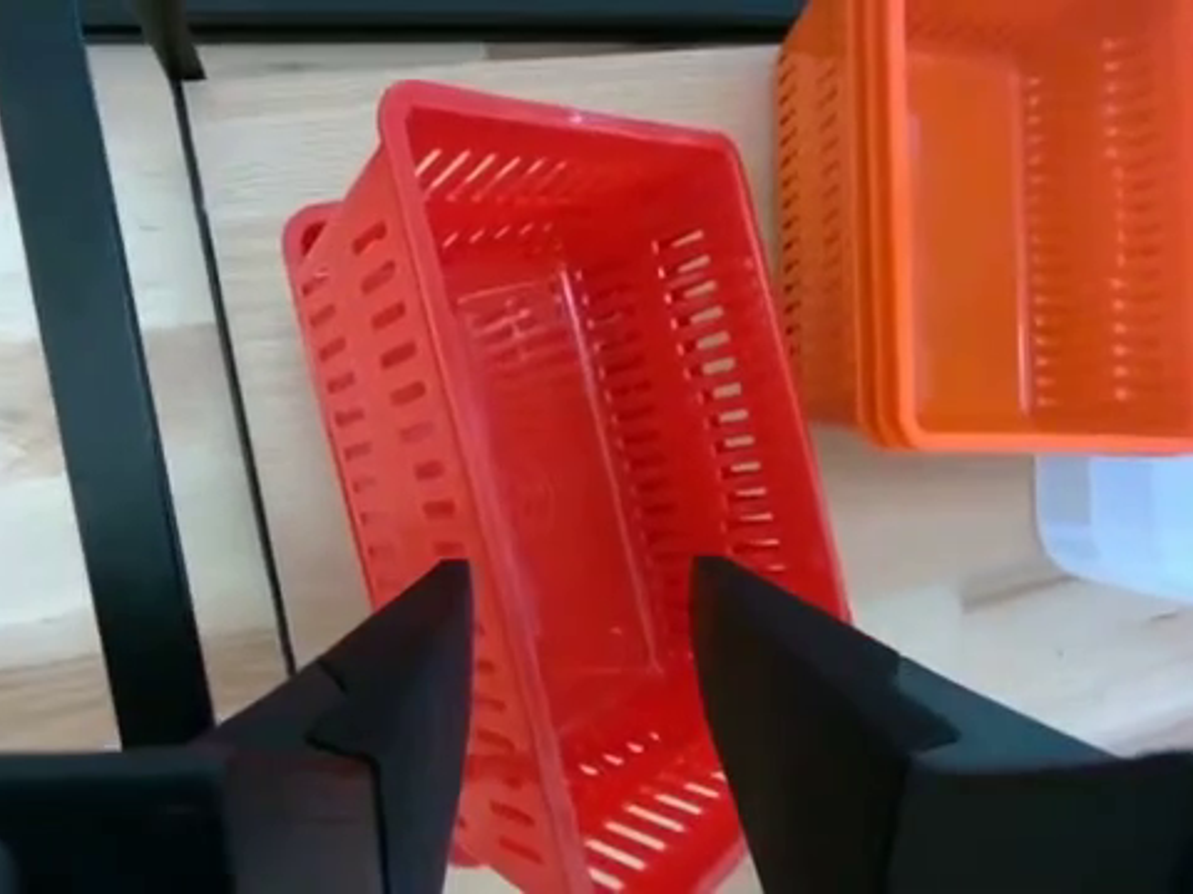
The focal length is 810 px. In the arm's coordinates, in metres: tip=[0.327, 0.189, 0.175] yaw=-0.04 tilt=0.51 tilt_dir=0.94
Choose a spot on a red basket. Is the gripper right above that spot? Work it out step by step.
Red basket: pixel (557, 398)
Spot straight below the gripper: (383, 543)
Error right in the image ≈ 0.053 m
Error up in the image ≈ 0.049 m
Image right, in the arm's axes = (cos(yaw), sin(yaw)) = (cos(-0.04), sin(-0.04)) = (0.999, -0.040)
Image up, in the arm's axes = (-sin(yaw), cos(yaw)) = (0.040, 0.999)
Move = error right * image right + error up * image up = 0.053 * (0.999, -0.040) + 0.049 * (0.040, 0.999) = (0.055, 0.047) m
New position = tip + move = (0.327, 0.189) + (0.055, 0.047) = (0.382, 0.236) m
Length of the move = sqrt(0.055^2 + 0.047^2) = 0.072 m
Lined up (within 0.02 m)? 0.072 >= 0.02, so no
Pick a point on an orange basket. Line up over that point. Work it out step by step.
Orange basket: pixel (1000, 122)
Spot straight below the gripper: (383, 543)
Error right in the image ≈ 0.220 m
Error up in the image ≈ 0.157 m
Image right, in the arm's axes = (cos(yaw), sin(yaw)) = (cos(-0.04), sin(-0.04)) = (0.999, -0.040)
Image up, in the arm's axes = (-sin(yaw), cos(yaw)) = (0.040, 0.999)
Move = error right * image right + error up * image up = 0.220 * (0.999, -0.040) + 0.157 * (0.040, 0.999) = (0.226, 0.148) m
New position = tip + move = (0.327, 0.189) + (0.226, 0.148) = (0.553, 0.337) m
Length of the move = sqrt(0.226^2 + 0.148^2) = 0.270 m
Lined up to begin with (within 0.02 m)? 0.270 >= 0.02, so no
